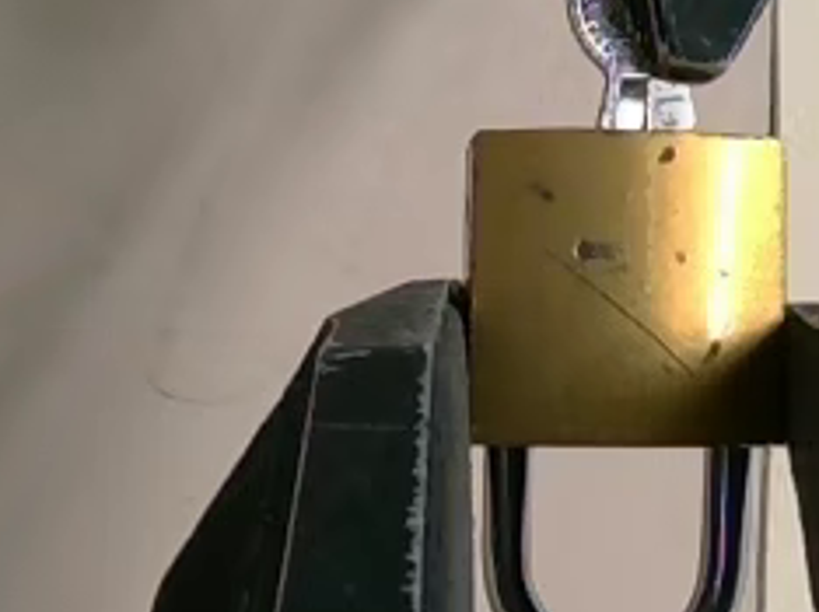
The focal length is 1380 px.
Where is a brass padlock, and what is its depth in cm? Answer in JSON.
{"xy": [628, 253], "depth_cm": 10.3}
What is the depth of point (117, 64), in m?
0.181
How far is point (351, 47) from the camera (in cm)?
21.8
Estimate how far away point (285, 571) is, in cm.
6.8
